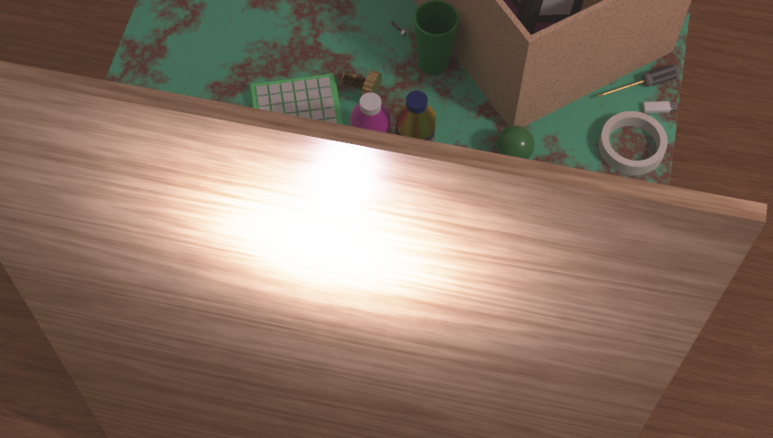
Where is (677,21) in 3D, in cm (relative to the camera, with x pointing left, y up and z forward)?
(-43.7, 29.6, 178.9)

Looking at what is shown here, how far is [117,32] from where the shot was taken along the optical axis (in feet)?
9.553

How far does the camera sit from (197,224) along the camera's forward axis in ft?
4.507

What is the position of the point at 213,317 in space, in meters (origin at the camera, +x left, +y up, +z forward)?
(0.233, -0.132, 1.608)

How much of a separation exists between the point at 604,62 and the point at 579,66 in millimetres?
57

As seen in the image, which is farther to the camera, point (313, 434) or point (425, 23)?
point (313, 434)

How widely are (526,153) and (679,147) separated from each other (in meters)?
1.148

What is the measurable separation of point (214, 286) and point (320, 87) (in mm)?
423

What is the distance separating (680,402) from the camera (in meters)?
2.467

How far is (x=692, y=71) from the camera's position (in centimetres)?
287.0

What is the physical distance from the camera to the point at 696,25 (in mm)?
2938

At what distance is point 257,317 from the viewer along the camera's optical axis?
1.575 m

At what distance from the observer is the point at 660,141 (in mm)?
1755

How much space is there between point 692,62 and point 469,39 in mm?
1273

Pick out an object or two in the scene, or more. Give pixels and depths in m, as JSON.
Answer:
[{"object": "screwdriver", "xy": [653, 78], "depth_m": 1.814}]

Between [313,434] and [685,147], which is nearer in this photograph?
[313,434]

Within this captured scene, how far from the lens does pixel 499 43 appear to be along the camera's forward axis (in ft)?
5.522
